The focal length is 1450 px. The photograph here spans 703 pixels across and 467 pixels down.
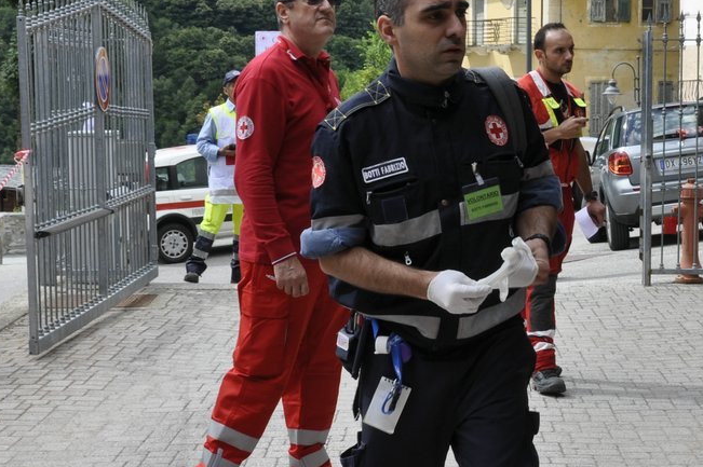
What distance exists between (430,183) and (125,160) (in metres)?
10.3

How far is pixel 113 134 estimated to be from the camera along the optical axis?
43.9ft

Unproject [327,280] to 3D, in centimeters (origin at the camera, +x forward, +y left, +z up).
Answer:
(599, 9, -20)

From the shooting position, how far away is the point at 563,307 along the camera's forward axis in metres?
12.6

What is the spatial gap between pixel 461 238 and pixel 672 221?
1542 cm

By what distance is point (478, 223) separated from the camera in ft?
13.3

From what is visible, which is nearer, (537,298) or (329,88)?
(329,88)

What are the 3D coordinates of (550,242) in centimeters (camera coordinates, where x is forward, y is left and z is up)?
(410, -57, -2)

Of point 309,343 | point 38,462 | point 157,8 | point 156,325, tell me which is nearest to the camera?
point 309,343

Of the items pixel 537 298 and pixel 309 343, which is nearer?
pixel 309 343

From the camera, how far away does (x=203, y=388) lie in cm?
932

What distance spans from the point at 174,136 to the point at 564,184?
2181 inches

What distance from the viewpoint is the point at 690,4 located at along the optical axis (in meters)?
39.6

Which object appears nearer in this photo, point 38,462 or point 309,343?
point 309,343

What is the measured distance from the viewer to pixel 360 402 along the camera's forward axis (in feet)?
13.6

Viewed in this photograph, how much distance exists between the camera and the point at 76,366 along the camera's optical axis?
33.7ft

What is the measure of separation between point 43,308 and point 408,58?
7.33 m

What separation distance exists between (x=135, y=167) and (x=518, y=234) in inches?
423

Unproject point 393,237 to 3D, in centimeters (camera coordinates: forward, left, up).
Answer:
(401, -12, -1)

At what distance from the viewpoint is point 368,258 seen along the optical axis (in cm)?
398

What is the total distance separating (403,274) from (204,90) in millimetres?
59815

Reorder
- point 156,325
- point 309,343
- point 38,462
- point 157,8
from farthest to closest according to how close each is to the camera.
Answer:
point 157,8 → point 156,325 → point 38,462 → point 309,343

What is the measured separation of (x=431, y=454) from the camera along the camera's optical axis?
159 inches
